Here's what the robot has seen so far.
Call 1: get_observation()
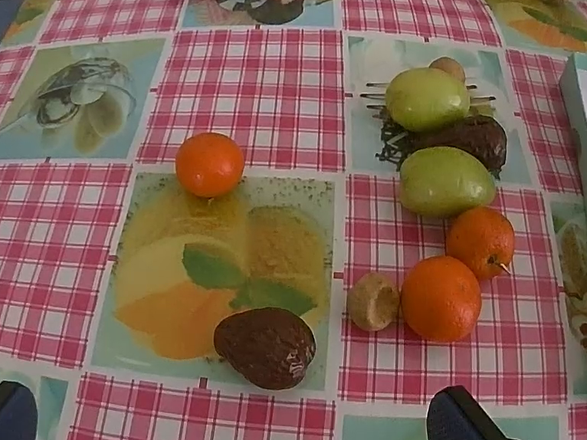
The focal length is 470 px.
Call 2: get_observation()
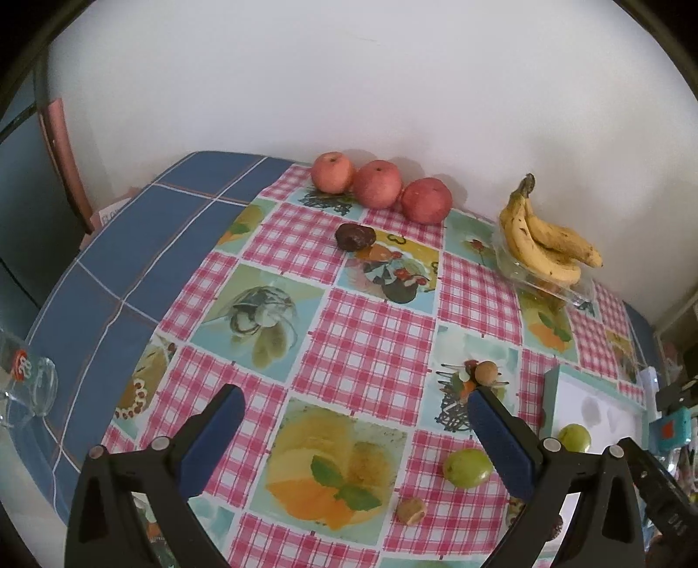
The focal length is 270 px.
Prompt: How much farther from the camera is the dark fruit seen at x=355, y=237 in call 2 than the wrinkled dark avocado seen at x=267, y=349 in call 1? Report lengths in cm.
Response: 11.8 cm

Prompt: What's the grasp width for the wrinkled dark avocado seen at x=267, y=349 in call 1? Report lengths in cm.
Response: 4.1 cm

